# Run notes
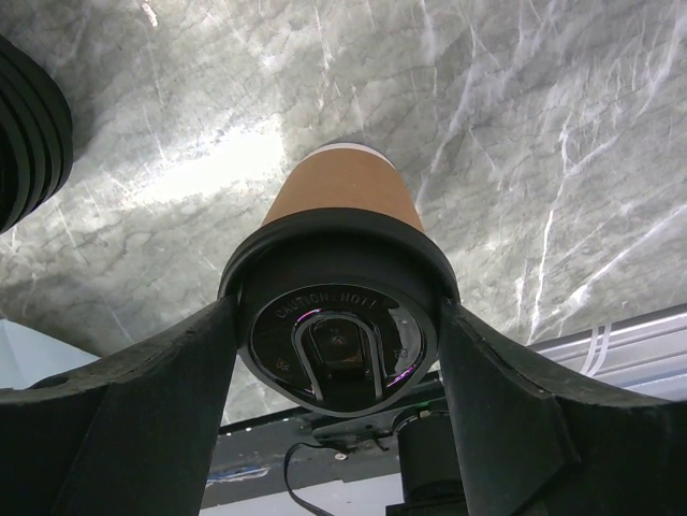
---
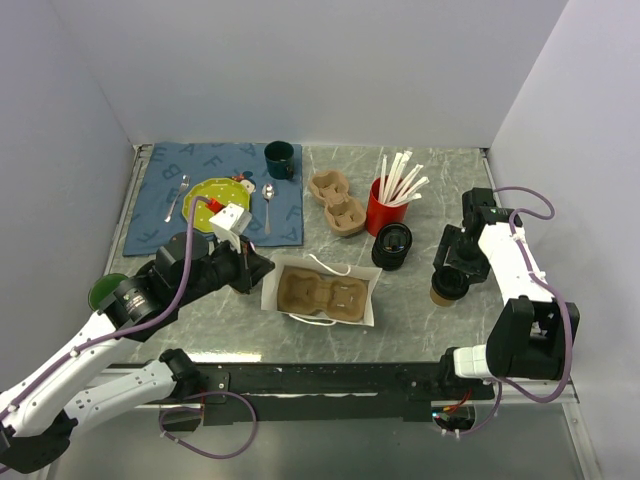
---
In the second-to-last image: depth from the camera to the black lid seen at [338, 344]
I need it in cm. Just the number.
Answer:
15.4
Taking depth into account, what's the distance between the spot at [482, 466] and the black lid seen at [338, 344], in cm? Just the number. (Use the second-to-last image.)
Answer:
6.9
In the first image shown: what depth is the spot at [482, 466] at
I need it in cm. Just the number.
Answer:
9.7
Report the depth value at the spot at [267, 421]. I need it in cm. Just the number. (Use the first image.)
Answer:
36.4
